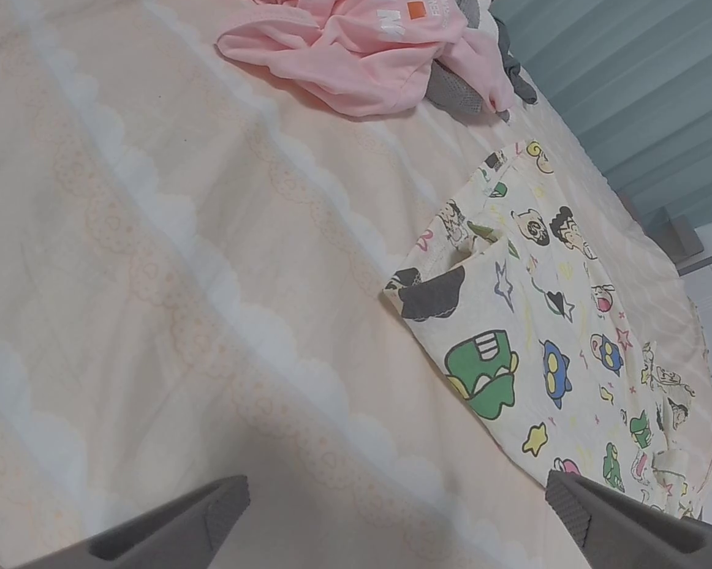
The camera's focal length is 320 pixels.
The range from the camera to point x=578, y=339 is 25.1 centimetres.
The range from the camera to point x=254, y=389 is 10.2 centimetres.
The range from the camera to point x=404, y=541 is 10.0 centimetres.
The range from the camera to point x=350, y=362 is 12.5 centimetres.
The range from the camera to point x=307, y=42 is 17.6 centimetres.
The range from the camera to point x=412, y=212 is 18.8 centimetres.
